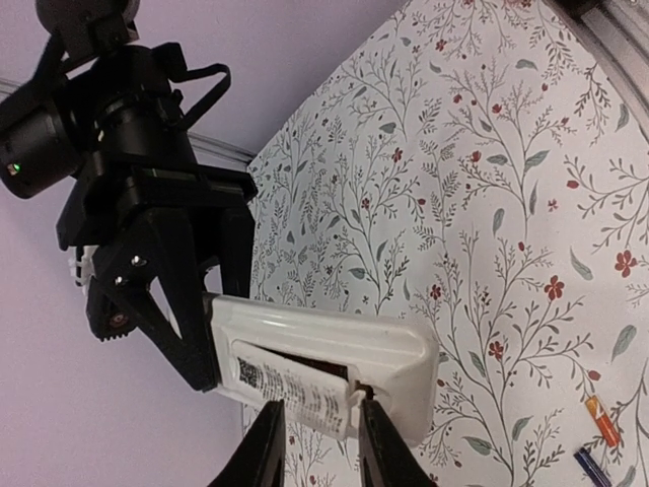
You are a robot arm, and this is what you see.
Q: What's the depth of pixel (x=330, y=246) in this frame?
1. 49.3 cm 2. 74.5 cm
A: 1.
Q: Between pixel (x=184, y=366) and pixel (x=438, y=231), which is at greater depth?
1. pixel (x=438, y=231) 2. pixel (x=184, y=366)
A: 1.
Q: What is the depth value of pixel (x=250, y=166)?
1. 12.2 cm 2. 82.3 cm 3. 23.0 cm 4. 43.5 cm
A: 2.
Q: which one is more distant pixel (x=163, y=83) or pixel (x=455, y=231)
1. pixel (x=163, y=83) 2. pixel (x=455, y=231)
A: 2.
Q: How far from pixel (x=330, y=246) is pixel (x=163, y=83)?
1. 21.2 cm 2. 35.3 cm 3. 7.7 cm 4. 12.8 cm
A: 2.
Q: depth from camera for pixel (x=560, y=428)
1. 9.0 cm 2. 1.9 cm 3. 4.1 cm 4. 19.7 cm
A: 4.
